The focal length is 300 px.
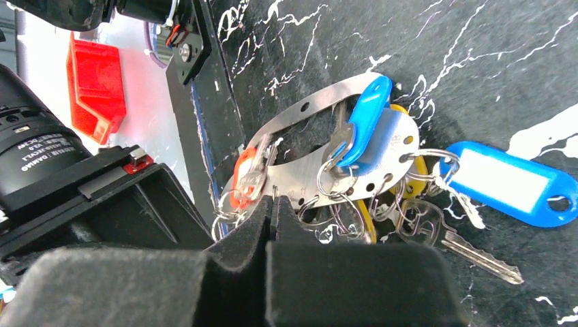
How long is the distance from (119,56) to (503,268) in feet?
2.248

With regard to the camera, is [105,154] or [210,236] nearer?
[105,154]

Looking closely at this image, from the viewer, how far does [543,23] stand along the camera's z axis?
107 millimetres

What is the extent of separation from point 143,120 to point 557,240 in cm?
51.3

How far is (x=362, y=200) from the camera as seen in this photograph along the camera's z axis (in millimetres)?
143

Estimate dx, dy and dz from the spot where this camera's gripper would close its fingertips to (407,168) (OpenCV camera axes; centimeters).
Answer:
(5.7, -1.7, -2.6)

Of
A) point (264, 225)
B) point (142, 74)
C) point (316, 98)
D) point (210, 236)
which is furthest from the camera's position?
point (142, 74)

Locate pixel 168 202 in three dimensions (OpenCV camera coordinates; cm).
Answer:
(-8.5, 2.5, 20.5)

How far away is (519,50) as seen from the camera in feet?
0.369

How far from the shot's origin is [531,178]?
0.105m

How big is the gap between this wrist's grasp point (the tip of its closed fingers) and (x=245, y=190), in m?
0.045

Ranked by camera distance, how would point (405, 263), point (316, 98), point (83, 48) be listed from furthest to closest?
1. point (83, 48)
2. point (316, 98)
3. point (405, 263)

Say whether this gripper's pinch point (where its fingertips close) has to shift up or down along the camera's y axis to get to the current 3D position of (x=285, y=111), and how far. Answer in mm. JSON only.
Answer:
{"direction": "up", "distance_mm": 56}

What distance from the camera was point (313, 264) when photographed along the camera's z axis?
32 millimetres

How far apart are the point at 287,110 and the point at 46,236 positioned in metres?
0.156

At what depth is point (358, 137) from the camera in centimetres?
12.9

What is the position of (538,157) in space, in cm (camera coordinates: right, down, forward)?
(9.3, -0.3, 11.0)

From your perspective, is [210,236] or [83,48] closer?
[210,236]

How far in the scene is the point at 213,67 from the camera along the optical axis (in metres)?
0.298

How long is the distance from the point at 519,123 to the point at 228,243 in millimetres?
117

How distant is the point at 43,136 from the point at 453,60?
234 mm

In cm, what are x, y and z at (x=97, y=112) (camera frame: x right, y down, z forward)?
(-34.3, -9.8, 52.4)

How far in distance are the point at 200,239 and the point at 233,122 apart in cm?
11.6

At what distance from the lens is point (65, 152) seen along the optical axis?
0.183 metres

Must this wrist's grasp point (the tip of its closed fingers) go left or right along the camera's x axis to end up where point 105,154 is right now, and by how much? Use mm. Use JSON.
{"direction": "left", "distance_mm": 109}

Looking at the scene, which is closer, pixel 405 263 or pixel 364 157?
pixel 405 263

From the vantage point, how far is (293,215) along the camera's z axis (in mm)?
113
